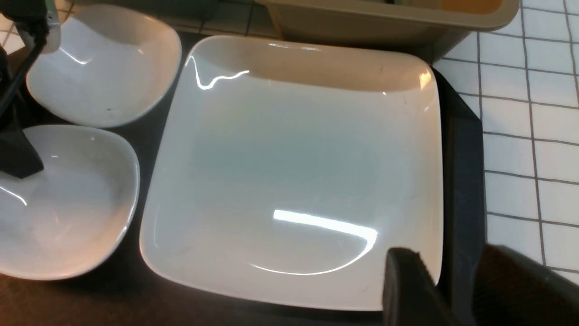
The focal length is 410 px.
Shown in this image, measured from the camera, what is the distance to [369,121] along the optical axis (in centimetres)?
38.5

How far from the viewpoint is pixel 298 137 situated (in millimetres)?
377

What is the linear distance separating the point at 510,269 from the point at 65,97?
398mm

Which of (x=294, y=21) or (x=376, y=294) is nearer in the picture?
(x=376, y=294)

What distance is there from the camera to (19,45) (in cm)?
40.4

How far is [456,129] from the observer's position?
0.366m

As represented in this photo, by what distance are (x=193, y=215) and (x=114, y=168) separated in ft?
0.275

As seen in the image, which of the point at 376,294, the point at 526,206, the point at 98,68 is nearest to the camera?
the point at 376,294

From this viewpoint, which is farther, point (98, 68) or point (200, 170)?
point (98, 68)

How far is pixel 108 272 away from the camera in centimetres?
32.7

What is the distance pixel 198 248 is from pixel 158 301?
49 mm

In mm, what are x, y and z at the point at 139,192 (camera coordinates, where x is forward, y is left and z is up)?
(353, 136, -19)

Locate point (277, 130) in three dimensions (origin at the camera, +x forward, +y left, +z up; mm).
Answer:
(379, 19, 37)

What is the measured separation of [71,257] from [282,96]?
8.91 inches

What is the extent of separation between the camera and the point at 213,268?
329mm

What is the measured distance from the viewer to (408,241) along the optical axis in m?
0.341

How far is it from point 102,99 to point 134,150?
2.54 inches

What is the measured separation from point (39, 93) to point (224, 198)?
18.8cm

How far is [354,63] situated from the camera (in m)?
0.389

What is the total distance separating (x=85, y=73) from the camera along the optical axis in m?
0.395

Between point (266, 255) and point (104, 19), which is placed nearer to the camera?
point (266, 255)

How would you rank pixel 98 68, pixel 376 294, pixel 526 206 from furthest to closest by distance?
pixel 98 68, pixel 526 206, pixel 376 294

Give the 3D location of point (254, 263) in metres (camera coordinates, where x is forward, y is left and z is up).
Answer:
(0.332, 0.035, -0.075)
